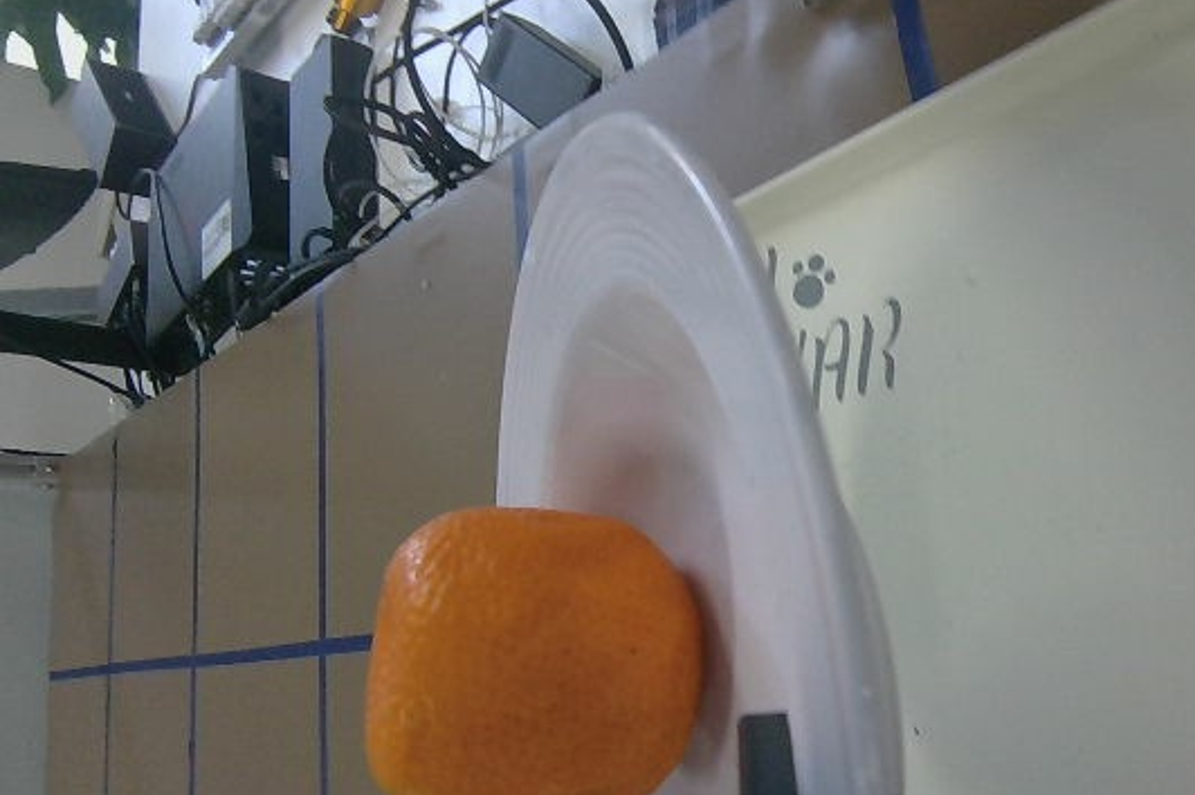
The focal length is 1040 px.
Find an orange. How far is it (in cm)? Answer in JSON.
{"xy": [535, 661], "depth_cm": 19.7}
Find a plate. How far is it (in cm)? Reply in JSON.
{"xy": [657, 403], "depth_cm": 21.2}
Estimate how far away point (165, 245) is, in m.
0.964
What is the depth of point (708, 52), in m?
0.430
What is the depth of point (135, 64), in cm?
133.2
